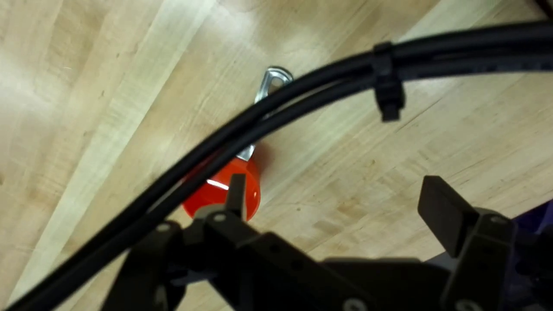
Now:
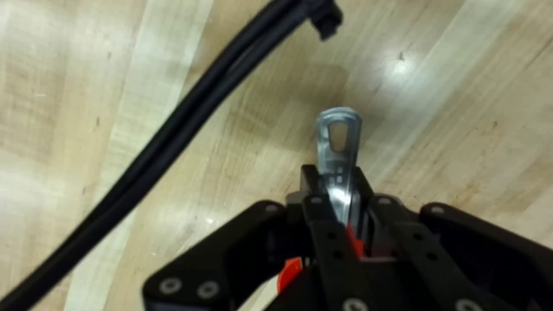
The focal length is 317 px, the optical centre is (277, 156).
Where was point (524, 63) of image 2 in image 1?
[395, 128]
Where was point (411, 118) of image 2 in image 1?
[316, 144]
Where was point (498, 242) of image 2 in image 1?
on the gripper
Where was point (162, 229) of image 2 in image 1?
[134, 172]
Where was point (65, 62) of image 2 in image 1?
[88, 52]
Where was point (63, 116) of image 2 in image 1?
[80, 84]
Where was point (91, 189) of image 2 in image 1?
[90, 134]
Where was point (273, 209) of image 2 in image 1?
on the gripper
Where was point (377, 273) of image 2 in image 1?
on the gripper
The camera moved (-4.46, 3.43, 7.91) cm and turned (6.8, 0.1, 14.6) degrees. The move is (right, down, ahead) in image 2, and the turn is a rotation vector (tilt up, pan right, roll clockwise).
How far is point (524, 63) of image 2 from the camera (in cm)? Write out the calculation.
Match in image 1: (395, 128)
Lens distortion: small
With the camera's turn undone = (395, 128) rotated by (-6.8, -0.1, -14.6) degrees = (387, 137)
Shift in x = 387 - 524 = -137 px
Pixels from centre = 387 - 277 = 110 px
Depth = (focal length * move right - pixels from centre * move ahead) / shift = (317 * (-4.46) - 110 * 7.91) / (-137) = (-1413.82 - 870.1) / (-137) = -2283.92 / (-137) = 16.7 cm
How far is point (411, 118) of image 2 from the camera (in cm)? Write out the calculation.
Match in image 1: (316, 144)
Lens distortion: small
With the camera's turn undone = (316, 144) rotated by (-6.8, -0.1, -14.6) degrees = (316, 172)
Shift in x = 316 - 411 = -95 px
Pixels from centre = 316 - 277 = 39 px
Depth = (focal length * move right - pixels from centre * move ahead) / shift = (317 * (-4.46) - 39 * 7.91) / (-95) = (-1413.82 - 308.49) / (-95) = -1722.31 / (-95) = 18.1 cm
